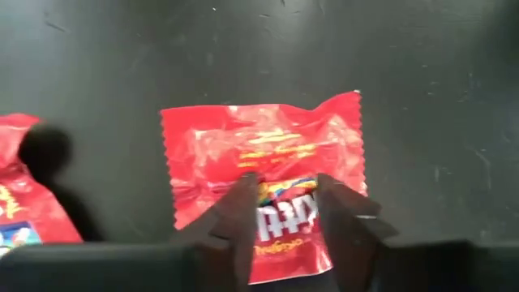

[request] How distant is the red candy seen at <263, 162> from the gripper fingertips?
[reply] 2.2cm
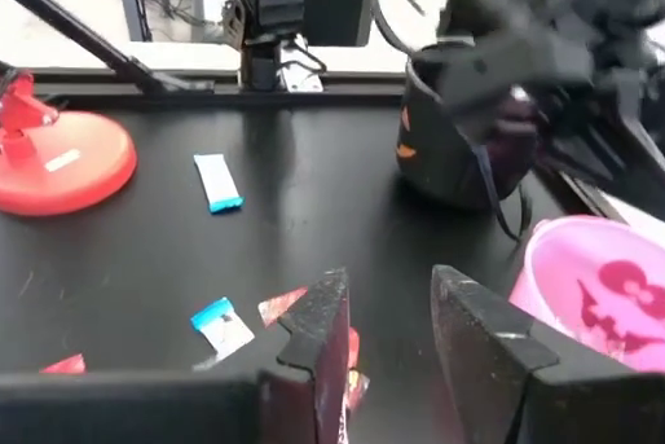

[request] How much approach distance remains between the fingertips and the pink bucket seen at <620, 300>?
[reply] 20.9cm
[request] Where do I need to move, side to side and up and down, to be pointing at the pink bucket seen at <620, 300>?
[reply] Right by 21.7cm, down by 13.1cm
